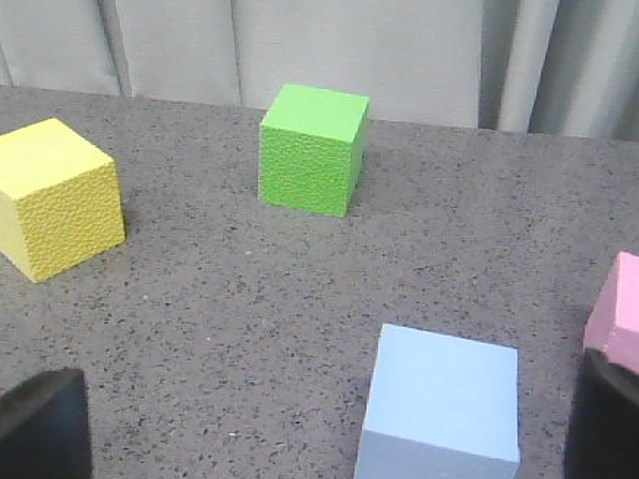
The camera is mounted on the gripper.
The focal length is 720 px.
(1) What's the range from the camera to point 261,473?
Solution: 32.9 centimetres
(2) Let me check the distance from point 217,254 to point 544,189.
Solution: 24.6 centimetres
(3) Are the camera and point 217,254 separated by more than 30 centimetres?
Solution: yep
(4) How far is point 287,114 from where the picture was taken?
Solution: 46.4 centimetres
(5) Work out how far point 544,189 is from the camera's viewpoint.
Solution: 52.7 centimetres
